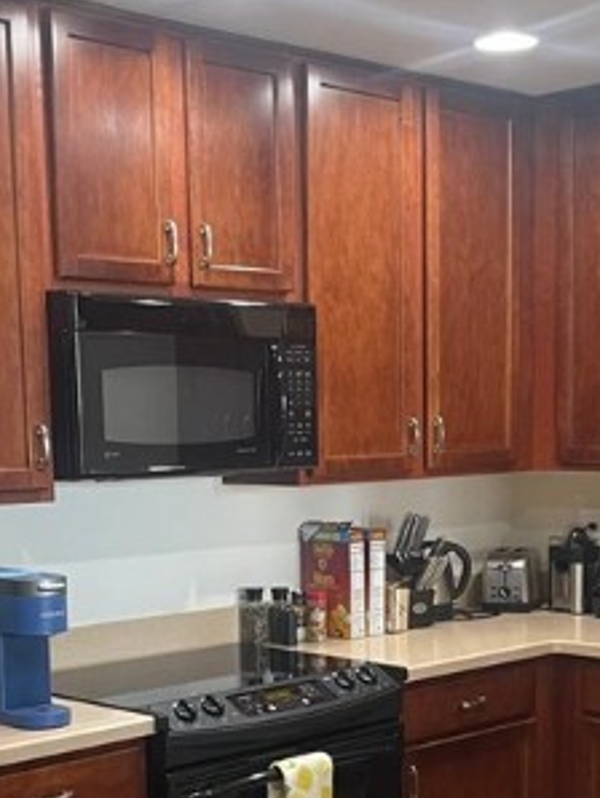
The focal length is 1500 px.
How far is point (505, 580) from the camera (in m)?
4.578
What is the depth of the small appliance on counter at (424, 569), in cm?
439.1
